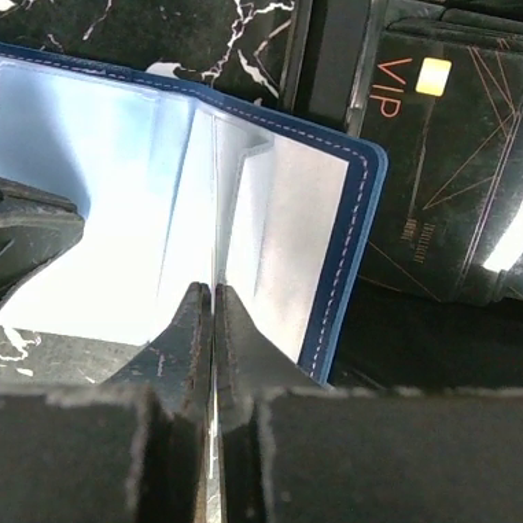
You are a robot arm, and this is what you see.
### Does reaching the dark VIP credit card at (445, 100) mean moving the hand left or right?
right

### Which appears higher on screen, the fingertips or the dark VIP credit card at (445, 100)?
the dark VIP credit card at (445, 100)

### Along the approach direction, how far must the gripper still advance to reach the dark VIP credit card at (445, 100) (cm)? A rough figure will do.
6

